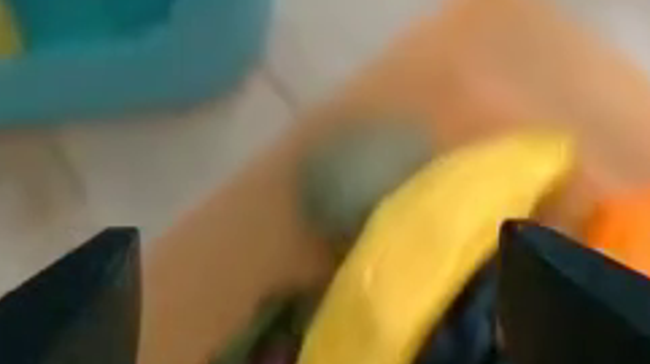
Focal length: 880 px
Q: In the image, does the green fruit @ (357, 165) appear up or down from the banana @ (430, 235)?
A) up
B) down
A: A
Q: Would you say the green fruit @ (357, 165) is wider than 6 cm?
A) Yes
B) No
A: B
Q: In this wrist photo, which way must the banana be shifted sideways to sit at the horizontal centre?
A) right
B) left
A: B
